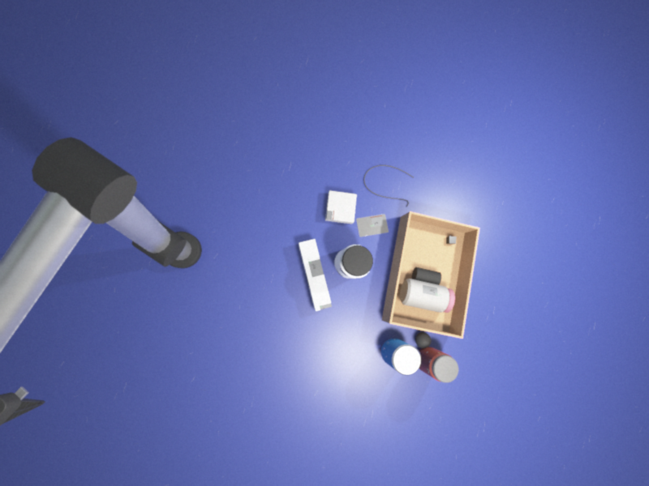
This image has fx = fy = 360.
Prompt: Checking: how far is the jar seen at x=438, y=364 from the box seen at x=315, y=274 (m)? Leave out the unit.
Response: 0.377

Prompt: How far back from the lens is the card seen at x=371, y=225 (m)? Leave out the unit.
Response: 1.027

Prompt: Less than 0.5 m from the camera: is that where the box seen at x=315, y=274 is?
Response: no

